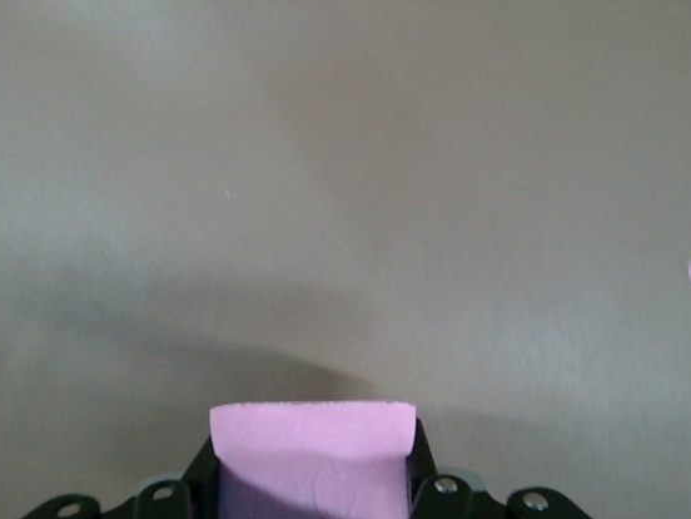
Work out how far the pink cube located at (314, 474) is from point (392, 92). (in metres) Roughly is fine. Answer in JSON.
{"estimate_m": 0.19}
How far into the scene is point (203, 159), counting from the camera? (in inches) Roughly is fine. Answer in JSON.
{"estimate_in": 10}
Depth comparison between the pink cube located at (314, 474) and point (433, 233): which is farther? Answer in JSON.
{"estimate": "point (433, 233)"}
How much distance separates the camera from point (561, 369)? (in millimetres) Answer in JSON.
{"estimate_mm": 228}
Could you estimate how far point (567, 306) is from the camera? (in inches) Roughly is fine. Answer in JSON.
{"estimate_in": 9}
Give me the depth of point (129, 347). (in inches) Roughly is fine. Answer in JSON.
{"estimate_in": 9}
